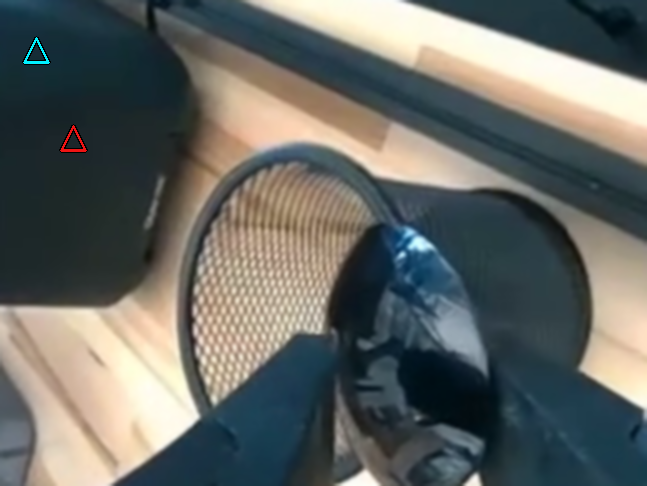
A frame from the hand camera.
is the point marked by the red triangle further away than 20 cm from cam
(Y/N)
Y
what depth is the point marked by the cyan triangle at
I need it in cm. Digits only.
31.2
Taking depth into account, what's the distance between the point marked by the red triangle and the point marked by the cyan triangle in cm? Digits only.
4.1
